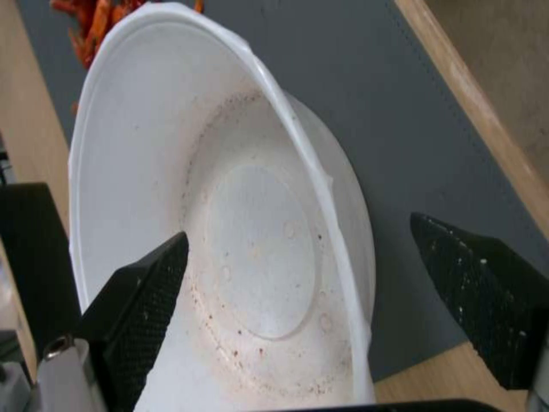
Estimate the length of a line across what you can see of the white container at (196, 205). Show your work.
True span ≈ 21.9 cm
Opposite edges: (70, 209), (364, 202)
Apparent span = sqrt((364 - 70)^2 + (209 - 202)^2) = 294 px
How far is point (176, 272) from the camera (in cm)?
10.3
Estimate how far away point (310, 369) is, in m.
0.226
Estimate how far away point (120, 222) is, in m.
0.240
